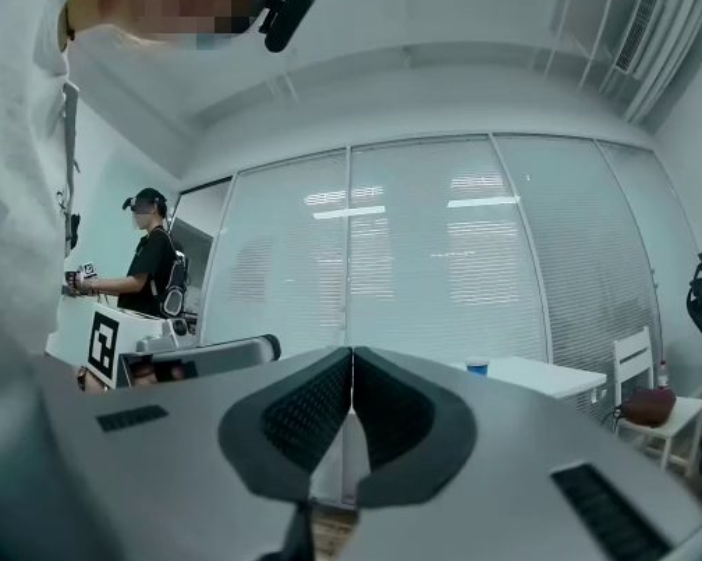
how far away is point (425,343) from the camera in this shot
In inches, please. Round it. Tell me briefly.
Looks like 42 inches.
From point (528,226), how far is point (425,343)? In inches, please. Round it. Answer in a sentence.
That's roughly 37 inches.
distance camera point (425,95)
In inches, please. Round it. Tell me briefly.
About 55 inches from the camera.
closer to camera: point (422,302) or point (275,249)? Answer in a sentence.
Point (422,302) is closest.
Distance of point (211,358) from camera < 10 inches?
Yes.
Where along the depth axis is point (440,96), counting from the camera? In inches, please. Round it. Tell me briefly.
About 53 inches from the camera.
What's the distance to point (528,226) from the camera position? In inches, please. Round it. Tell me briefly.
Looks like 40 inches.
